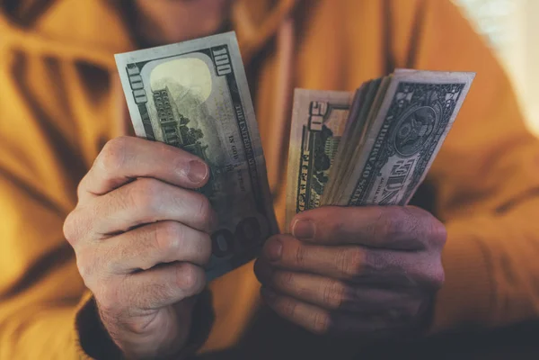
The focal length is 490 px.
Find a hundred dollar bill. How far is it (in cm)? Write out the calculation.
Location: (208, 131)
Edge pixels: (169, 45), (257, 252)
Size in the image = √((257 - 169)² + (252 - 45)²) = 225 px
Real size ≈ 12.2 cm
Distance = focal length · real size / size in the image = 490 · 12.2 / 225 = 26.6 cm
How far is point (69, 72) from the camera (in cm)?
35.0
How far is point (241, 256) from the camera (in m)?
0.31
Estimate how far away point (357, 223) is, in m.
0.26
